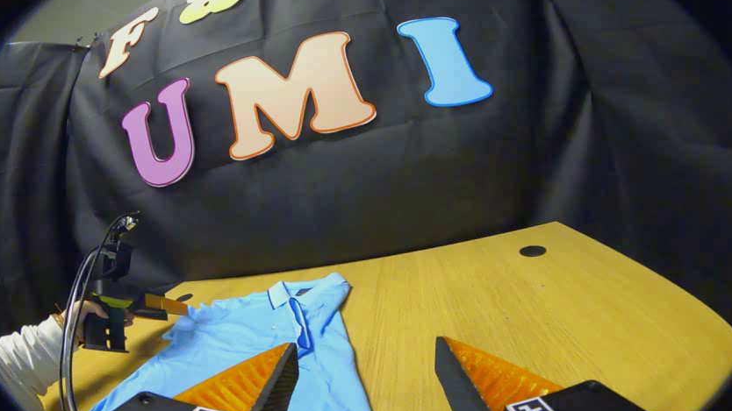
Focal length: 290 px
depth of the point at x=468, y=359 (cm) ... 10.7
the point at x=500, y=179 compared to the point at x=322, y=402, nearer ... point at x=322, y=402
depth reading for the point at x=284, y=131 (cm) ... 62.5
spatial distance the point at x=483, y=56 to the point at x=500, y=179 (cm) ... 36.5
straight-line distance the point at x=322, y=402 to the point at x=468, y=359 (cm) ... 20.5
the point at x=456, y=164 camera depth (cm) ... 62.3
